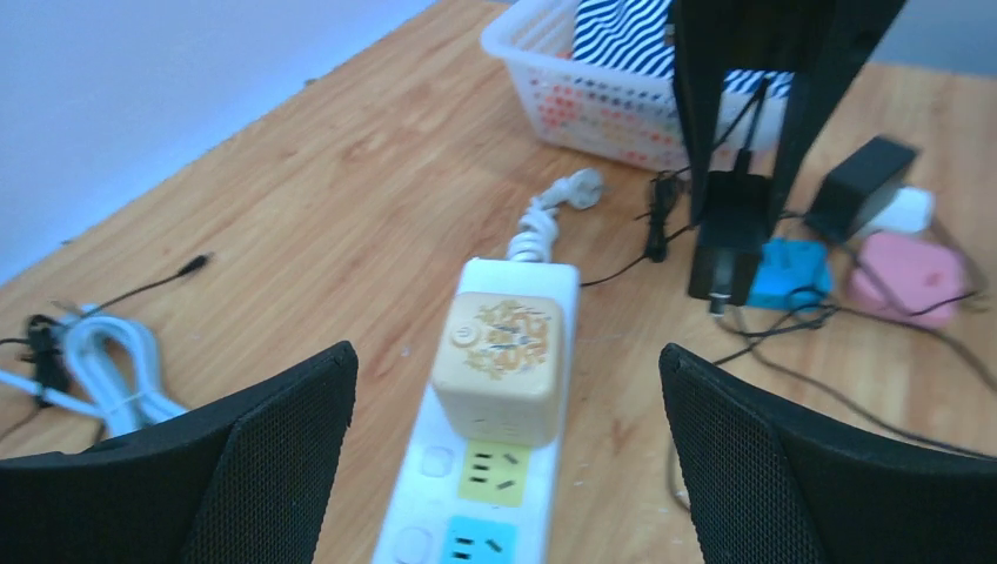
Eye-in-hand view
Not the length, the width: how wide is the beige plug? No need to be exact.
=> Maybe 6cm.
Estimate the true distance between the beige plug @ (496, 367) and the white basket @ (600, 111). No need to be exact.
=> My estimate is 26cm.
